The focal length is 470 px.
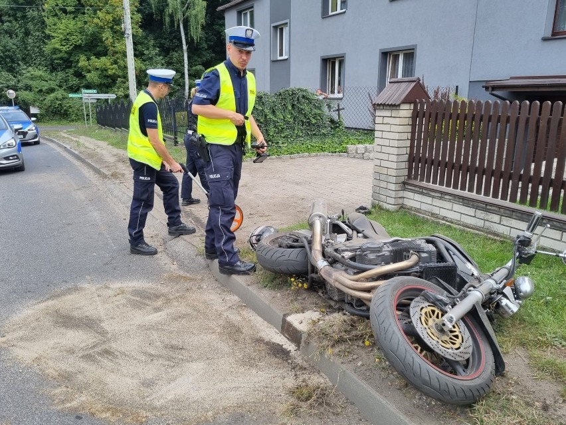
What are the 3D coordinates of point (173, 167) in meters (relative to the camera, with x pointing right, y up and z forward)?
(-1.24, 0.50, 5.38)

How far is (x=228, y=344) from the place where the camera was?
11.5ft

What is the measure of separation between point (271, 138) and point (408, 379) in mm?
11287

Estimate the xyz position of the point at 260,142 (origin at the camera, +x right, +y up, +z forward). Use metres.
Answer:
(-0.24, 0.72, 4.87)

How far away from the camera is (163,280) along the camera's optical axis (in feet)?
15.6

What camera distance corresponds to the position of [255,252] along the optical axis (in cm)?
451

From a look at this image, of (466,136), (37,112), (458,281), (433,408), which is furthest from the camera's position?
(37,112)

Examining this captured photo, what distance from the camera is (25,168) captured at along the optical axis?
12570mm

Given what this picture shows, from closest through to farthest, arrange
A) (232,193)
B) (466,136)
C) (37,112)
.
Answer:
(232,193), (466,136), (37,112)

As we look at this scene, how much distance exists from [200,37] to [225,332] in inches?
1600

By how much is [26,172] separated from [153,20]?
34273 millimetres

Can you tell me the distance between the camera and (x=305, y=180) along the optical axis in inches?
373

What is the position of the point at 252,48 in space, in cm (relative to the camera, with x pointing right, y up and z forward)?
(-27, 146, 421)

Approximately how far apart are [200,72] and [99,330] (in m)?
40.6

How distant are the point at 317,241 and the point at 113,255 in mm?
2945

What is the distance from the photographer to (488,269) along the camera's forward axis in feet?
13.6

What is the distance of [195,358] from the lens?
3303mm

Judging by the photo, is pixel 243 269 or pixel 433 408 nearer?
pixel 433 408

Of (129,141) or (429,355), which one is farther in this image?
(129,141)

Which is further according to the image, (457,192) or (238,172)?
(457,192)

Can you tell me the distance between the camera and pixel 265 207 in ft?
23.5

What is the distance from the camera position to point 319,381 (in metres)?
3.02

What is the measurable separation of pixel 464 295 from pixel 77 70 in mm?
40203
